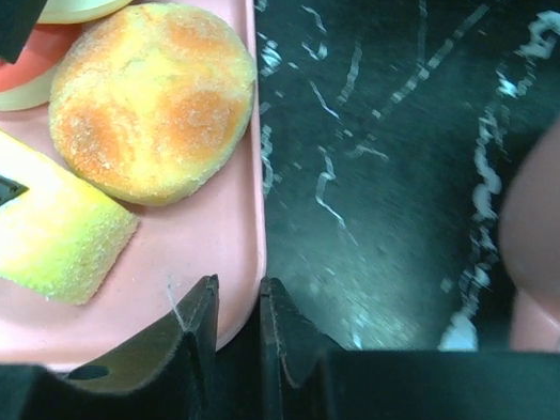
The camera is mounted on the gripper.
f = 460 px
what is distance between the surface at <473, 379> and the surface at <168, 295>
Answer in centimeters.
13.2 centimeters
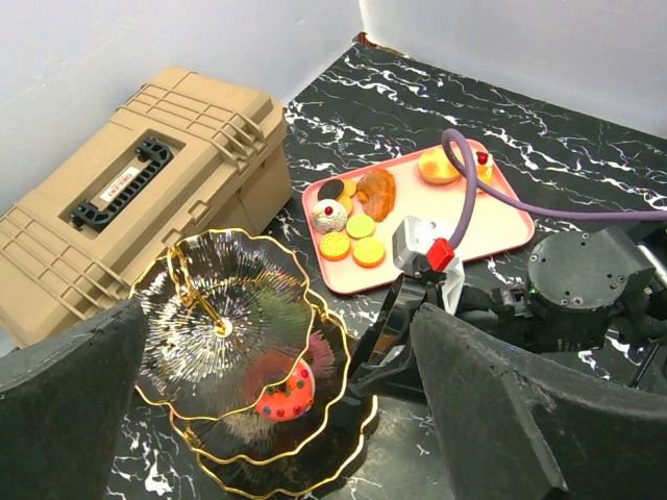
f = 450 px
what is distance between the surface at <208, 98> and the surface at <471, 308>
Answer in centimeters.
44.3 centimeters
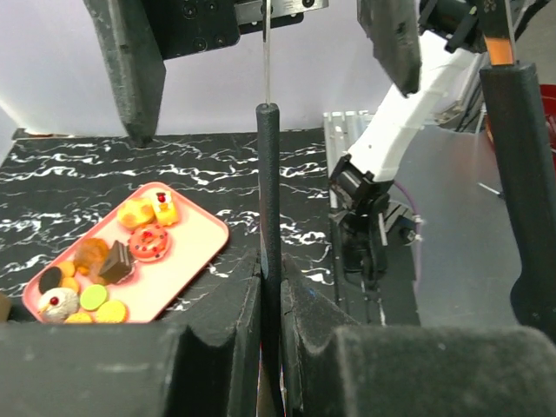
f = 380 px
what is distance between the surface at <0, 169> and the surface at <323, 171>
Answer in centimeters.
69.2 centimeters
